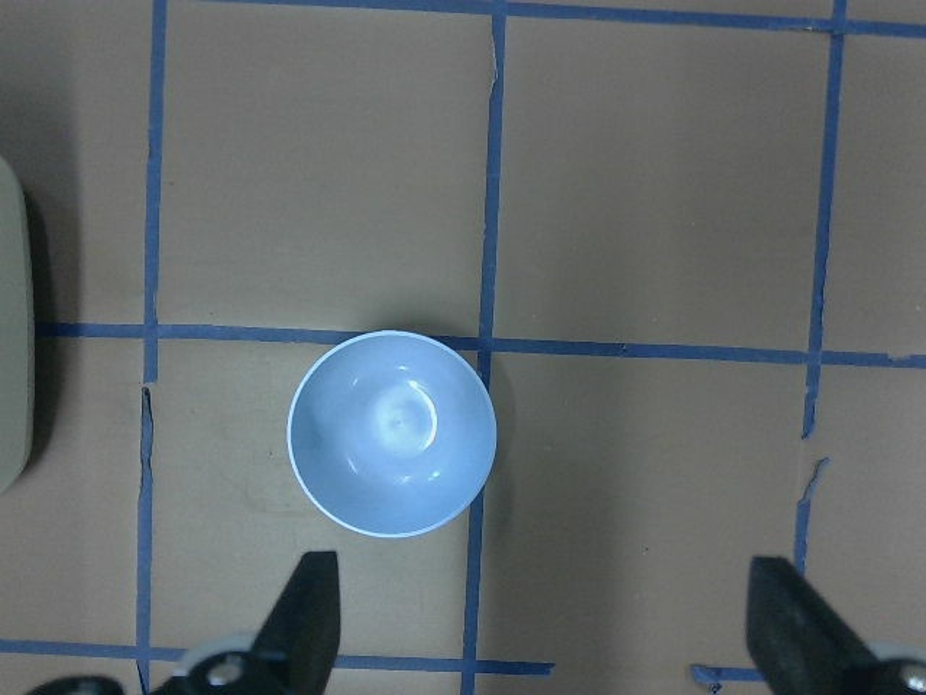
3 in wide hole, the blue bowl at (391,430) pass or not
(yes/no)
No.

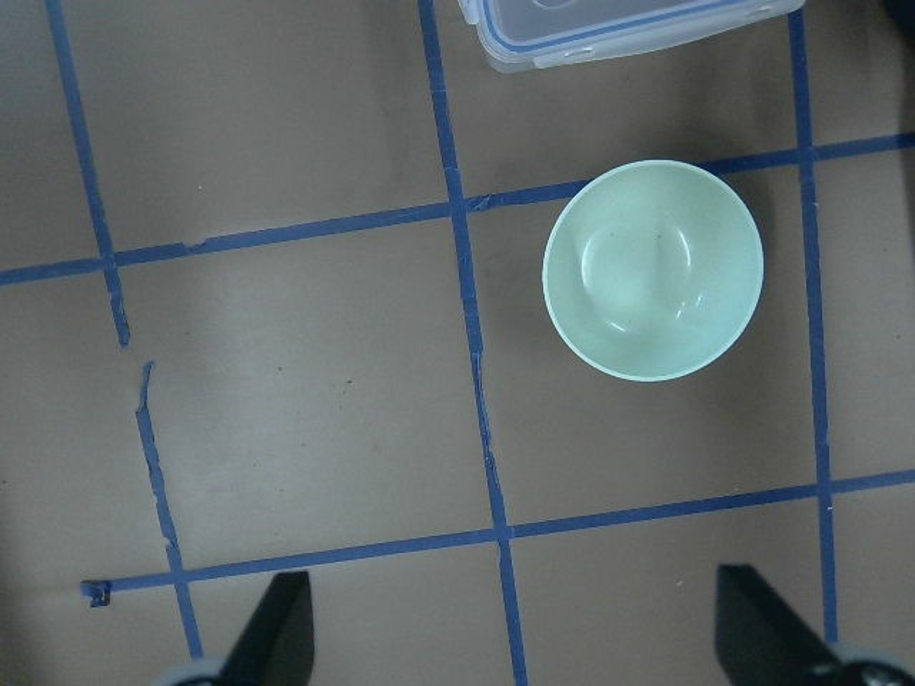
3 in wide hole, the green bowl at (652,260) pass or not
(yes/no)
No.

